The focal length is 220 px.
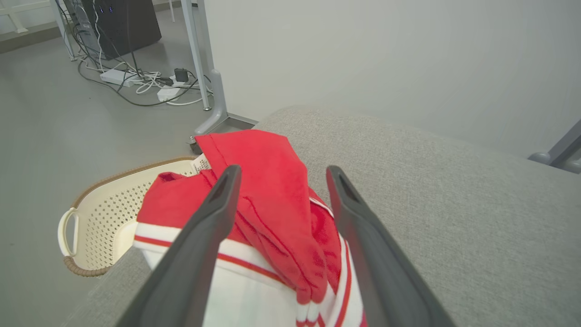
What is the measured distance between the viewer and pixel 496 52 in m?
0.448

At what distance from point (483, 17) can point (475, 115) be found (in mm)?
220

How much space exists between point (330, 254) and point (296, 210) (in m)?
0.042

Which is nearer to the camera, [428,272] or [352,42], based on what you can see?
[428,272]

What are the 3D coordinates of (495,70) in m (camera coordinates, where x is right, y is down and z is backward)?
(0.446, -0.188, -0.466)

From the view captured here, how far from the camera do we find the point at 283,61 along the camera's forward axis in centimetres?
68.5

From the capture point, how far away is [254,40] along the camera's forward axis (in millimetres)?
685

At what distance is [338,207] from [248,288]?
3.94 inches

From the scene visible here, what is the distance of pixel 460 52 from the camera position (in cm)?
47.6

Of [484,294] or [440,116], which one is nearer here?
[484,294]

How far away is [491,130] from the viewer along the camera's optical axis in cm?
53.8

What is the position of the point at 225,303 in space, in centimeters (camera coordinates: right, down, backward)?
(-4.3, 9.6, -14.3)

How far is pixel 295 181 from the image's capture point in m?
0.182

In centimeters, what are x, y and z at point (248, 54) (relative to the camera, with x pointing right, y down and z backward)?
(-14.0, -33.6, -72.8)

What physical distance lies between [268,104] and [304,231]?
0.726m

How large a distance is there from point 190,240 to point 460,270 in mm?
216

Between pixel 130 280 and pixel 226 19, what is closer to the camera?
pixel 130 280

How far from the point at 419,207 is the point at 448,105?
0.455 meters

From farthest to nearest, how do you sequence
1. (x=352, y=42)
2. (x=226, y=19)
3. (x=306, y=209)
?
(x=226, y=19) > (x=352, y=42) > (x=306, y=209)

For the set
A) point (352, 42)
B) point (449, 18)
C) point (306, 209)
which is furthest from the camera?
point (352, 42)

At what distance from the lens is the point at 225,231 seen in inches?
3.29

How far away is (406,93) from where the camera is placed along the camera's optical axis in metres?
0.578

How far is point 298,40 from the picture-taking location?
0.623 metres
